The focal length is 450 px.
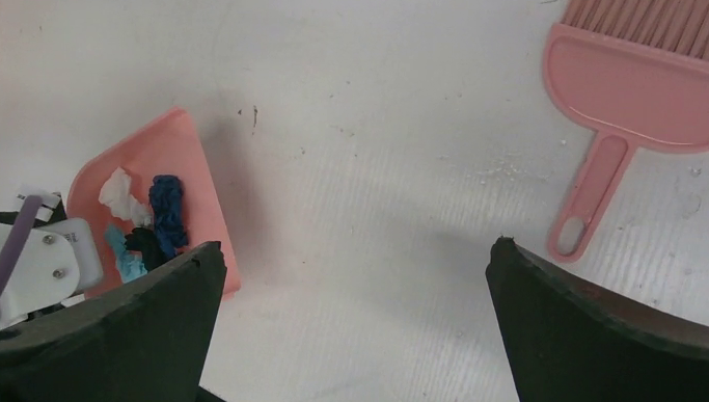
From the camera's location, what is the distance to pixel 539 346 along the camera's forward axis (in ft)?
0.352

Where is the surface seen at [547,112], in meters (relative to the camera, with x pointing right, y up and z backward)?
(0.120, 0.055, -0.275)

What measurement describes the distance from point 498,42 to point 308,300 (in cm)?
22.6

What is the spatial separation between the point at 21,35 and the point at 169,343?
570 mm

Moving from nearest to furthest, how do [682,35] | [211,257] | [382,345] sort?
[211,257] → [682,35] → [382,345]

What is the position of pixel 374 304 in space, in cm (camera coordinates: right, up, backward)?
(1.4, -7.4, -31.9)

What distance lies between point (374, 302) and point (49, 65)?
442mm

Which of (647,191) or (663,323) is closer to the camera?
(663,323)

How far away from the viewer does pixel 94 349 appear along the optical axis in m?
0.077

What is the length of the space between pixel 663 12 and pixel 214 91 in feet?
1.076

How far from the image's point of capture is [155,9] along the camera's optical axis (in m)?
0.421

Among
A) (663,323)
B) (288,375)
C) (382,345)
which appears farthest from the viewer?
(288,375)

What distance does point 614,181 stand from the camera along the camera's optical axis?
25.6 cm

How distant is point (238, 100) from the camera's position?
0.376 metres

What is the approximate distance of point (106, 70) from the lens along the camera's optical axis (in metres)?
0.447

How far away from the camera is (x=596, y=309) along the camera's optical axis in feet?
0.283

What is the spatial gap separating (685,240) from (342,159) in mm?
219

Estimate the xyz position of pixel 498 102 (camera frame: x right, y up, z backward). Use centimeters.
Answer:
(9.3, 6.4, -28.7)

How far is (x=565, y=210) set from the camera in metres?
0.268

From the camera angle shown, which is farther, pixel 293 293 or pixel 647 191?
pixel 293 293

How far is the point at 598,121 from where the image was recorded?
261 mm

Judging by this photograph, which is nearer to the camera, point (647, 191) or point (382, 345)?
point (647, 191)

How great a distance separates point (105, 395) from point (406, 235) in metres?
0.244
